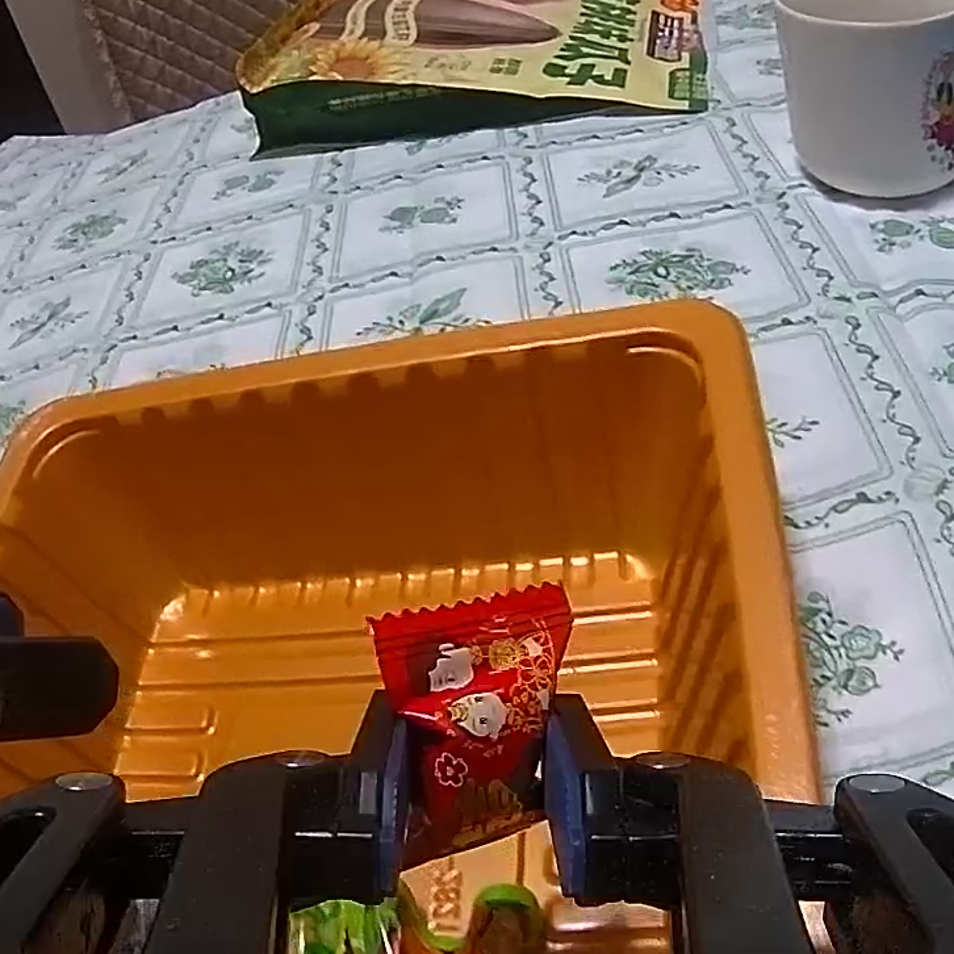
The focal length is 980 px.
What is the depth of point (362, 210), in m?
0.457
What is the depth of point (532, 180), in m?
0.438
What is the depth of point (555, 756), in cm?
11.9
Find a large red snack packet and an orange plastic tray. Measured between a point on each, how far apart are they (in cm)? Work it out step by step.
Large red snack packet: pixel (475, 666), depth ≈ 13.7 cm
Orange plastic tray: pixel (218, 524), depth ≈ 28.8 cm
Difference across the image ≈ 7.8 cm
Depth difference = 28.8 − 13.7 = 15.1 cm
Total distance = √(difference across the image² + depth difference²) = √(7.8² + 15.1²) = 17.0 cm
